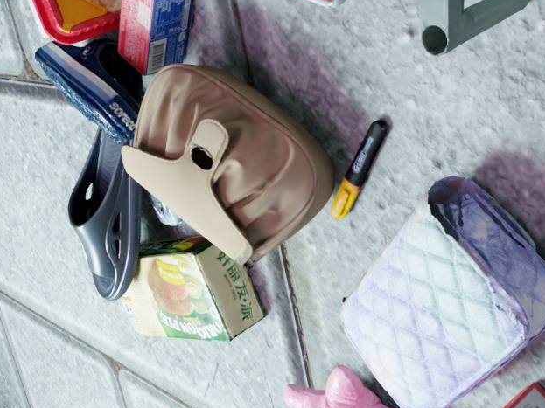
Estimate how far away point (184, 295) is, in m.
0.987
